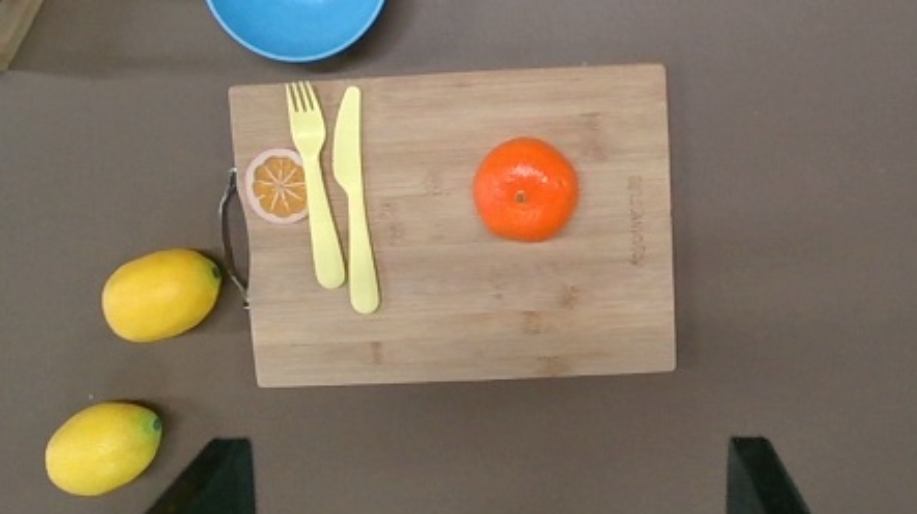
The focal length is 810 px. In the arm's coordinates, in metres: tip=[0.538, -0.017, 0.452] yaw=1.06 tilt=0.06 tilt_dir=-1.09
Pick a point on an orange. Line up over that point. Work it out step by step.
Orange: pixel (525, 183)
Going straight down, the gripper lands at: (549, 161)
Offset right in the picture: about -0.015 m
Offset up in the picture: about -0.014 m
Picture right, in the arm's axes = (cos(yaw), sin(yaw)) = (cos(1.06), sin(1.06)) = (0.489, 0.872)
Picture up, in the arm's axes = (-sin(yaw), cos(yaw)) = (-0.872, 0.489)
Move = offset right * picture right + offset up * picture up = -0.015 * (0.489, 0.872) + (-0.014) * (-0.872, 0.489) = (0.005, -0.020) m
New position = tip + move = (0.538, -0.017) + (0.005, -0.020) = (0.543, -0.037) m
Distance to move = sqrt(0.005^2 + (-0.020)^2) = 0.021 m
Lined up before moving (within 0.02 m)? 0.021 >= 0.02, so no
